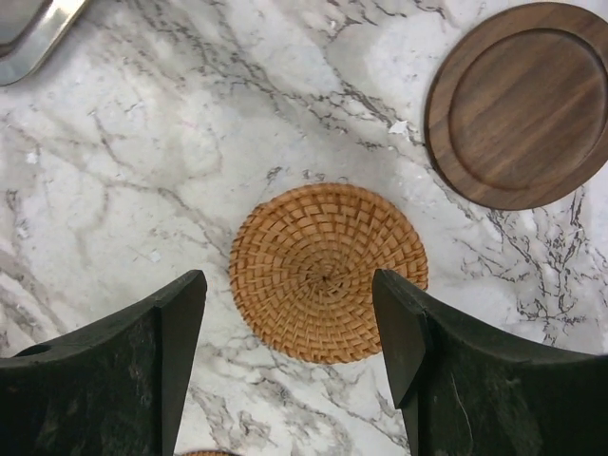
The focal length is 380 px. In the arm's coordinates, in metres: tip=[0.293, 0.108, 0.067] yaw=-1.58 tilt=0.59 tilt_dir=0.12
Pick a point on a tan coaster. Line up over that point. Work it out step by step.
Tan coaster: at (309, 249)
Going straight down, the gripper lands at: (298, 237)
Offset right in the image ≈ 0.005 m
Offset up in the image ≈ -0.006 m
Image right, in the arm's axes = (cos(yaw), sin(yaw)) = (cos(-1.58), sin(-1.58)) = (-0.009, -1.000)
Image up, in the arm's axes = (-sin(yaw), cos(yaw)) = (1.000, -0.009)
Move = offset right * image right + offset up * image up = 0.005 * (-0.009, -1.000) + (-0.006) * (1.000, -0.009) = (-0.006, -0.005) m
New position = tip + move = (0.293, 0.108) + (-0.006, -0.005) = (0.287, 0.103) m
Length of the move = sqrt((-0.006)^2 + (-0.005)^2) = 0.008 m
Already lined up (within 0.02 m)? 0.008 < 0.02, so yes
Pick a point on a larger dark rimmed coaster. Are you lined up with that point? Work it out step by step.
Larger dark rimmed coaster: at (516, 130)
Going straight down, the gripper lands at: (298, 237)
Offset right in the image ≈ 0.100 m
Offset up in the image ≈ 0.055 m
Image right, in the arm's axes = (cos(yaw), sin(yaw)) = (cos(-1.58), sin(-1.58)) = (-0.009, -1.000)
Image up, in the arm's axes = (-sin(yaw), cos(yaw)) = (1.000, -0.009)
Move = offset right * image right + offset up * image up = 0.100 * (-0.009, -1.000) + 0.055 * (1.000, -0.009) = (0.054, -0.100) m
New position = tip + move = (0.293, 0.108) + (0.054, -0.100) = (0.347, 0.008) m
Length of the move = sqrt(0.054^2 + (-0.100)^2) = 0.114 m
Lined up (within 0.02 m)? 0.114 >= 0.02, so no
